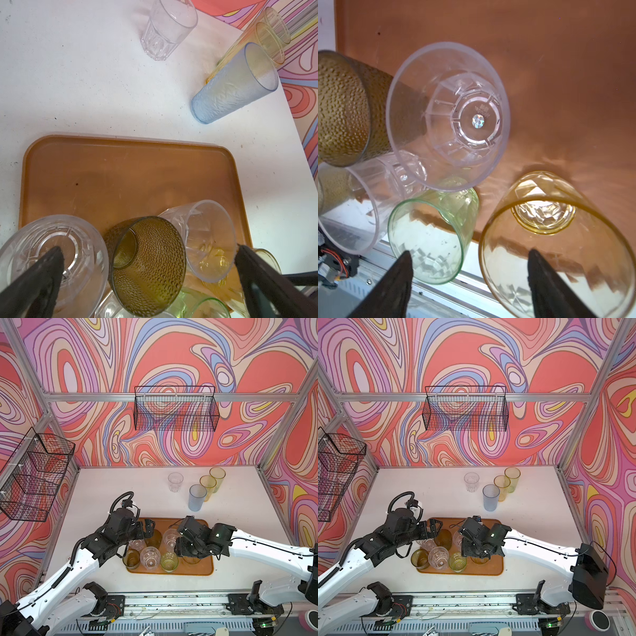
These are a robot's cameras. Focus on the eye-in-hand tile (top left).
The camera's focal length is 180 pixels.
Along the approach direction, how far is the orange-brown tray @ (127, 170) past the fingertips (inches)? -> 7 in.
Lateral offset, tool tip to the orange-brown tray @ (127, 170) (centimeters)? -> Left 3 cm.
